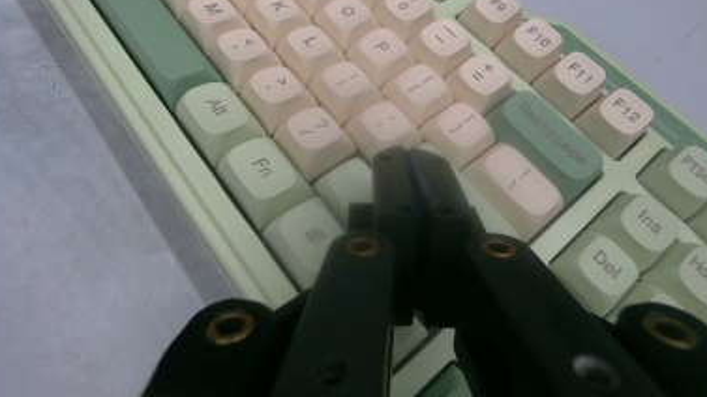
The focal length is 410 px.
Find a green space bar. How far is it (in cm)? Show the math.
Position in the image: (169, 58)
Edge pixels: (114, 32), (158, 0)
Apparent span = √((158 − 114)² + (32 − 0)²) = 54 px
True span ≈ 1.7 cm
Distance = focal length × true span ÷ apparent span = 410 × 1.7 ÷ 54 = 12.9 cm
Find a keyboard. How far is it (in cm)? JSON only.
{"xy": [284, 58], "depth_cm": 13.2}
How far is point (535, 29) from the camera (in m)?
0.142
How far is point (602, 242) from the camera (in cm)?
11.0
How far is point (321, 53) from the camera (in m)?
0.130
